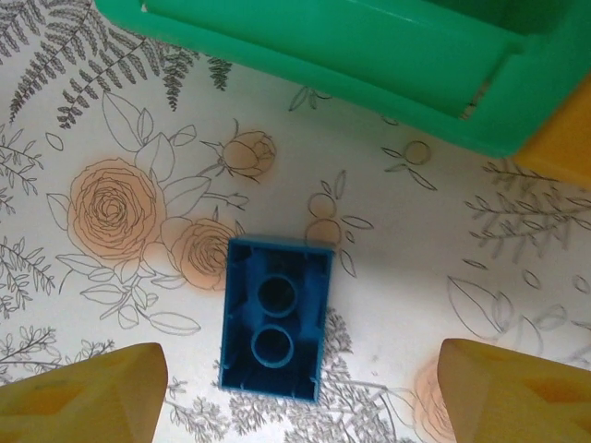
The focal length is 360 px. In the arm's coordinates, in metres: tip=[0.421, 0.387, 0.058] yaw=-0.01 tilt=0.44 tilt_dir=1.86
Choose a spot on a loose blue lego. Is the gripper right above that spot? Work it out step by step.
Loose blue lego: at (274, 318)
Going straight down, the gripper lands at: (310, 335)
Offset right in the image ≈ -0.011 m
Offset up in the image ≈ 0.005 m
Image right, in the arm's axes = (cos(yaw), sin(yaw)) = (cos(-0.01), sin(-0.01)) = (1.000, -0.010)
Image up, in the arm's axes = (-sin(yaw), cos(yaw)) = (0.010, 1.000)
Move = offset right * image right + offset up * image up = -0.011 * (1.000, -0.010) + 0.005 * (0.010, 1.000) = (-0.011, 0.005) m
Target = tip + move = (0.421, 0.387) + (-0.011, 0.005) = (0.410, 0.392) m
Length of the move = sqrt((-0.011)^2 + 0.005^2) = 0.012 m
Lined up (within 0.02 m)? 0.012 < 0.02, so yes
